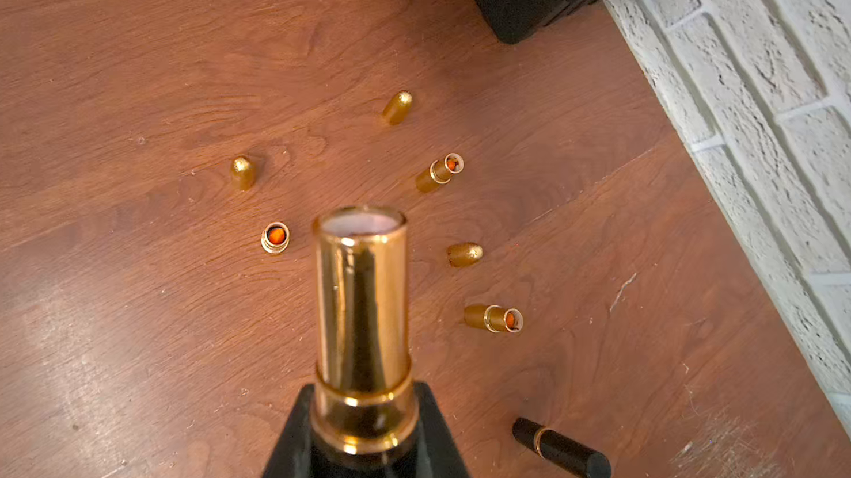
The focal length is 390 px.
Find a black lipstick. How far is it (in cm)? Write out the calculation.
Pixel: (559, 452)
Opposite edges: (512, 425), (611, 476)
Apparent size = sqrt((611 - 512)**2 + (476 - 425)**2) = 111 px
Physical size ~ 7.8 cm
Distance = focal length * physical size / apparent size = 390 * 7.8 / 111 = 27.4 cm
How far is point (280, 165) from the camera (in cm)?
32.8
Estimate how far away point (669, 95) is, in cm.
48.2
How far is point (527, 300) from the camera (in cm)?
36.0
